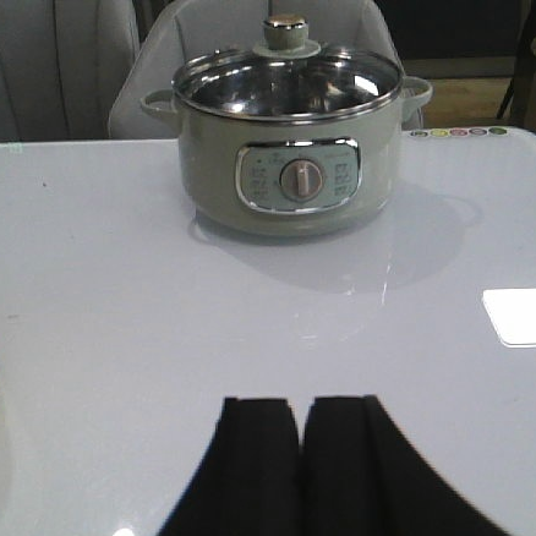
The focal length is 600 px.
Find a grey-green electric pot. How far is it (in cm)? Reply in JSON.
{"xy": [289, 122], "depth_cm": 54.1}
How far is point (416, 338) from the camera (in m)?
0.508
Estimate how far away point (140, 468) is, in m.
0.410
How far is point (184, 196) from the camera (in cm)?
72.1
